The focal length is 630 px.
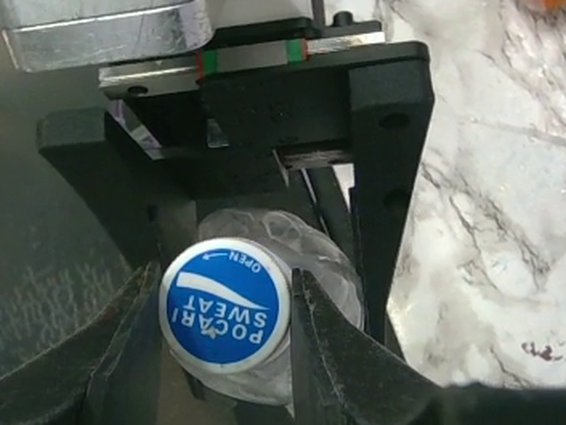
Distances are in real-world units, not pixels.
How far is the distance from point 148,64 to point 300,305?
0.309 ft

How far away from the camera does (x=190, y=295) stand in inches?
5.26

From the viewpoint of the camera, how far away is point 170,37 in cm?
11.7

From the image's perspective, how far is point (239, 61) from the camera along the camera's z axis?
0.17 meters

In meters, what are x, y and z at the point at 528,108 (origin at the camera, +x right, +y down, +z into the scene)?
(0.181, -0.077, 0.470)

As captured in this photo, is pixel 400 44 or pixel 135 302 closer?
pixel 135 302

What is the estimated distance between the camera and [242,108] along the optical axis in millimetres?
181

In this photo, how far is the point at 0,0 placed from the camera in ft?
0.37

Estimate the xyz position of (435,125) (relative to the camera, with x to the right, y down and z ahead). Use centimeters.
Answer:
(11.9, -6.8, 49.6)

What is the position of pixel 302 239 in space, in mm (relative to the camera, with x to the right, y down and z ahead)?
(6, 8, 196)

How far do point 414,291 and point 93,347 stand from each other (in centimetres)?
40.8

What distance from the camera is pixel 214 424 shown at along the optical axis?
52.4cm

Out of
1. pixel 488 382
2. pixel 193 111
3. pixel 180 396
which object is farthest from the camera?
pixel 180 396

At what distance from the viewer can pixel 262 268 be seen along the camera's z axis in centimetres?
13.4

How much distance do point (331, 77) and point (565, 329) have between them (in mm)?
342

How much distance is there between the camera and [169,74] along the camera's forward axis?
174 mm

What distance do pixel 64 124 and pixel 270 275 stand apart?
7.4 cm

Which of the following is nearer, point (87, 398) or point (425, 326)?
point (87, 398)

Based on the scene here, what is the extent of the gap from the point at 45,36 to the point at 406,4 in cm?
45.5

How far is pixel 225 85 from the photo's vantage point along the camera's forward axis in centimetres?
16.8

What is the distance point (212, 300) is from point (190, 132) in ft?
0.30

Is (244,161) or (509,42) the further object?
(509,42)

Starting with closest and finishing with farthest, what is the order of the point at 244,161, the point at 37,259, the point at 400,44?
the point at 400,44 → the point at 244,161 → the point at 37,259
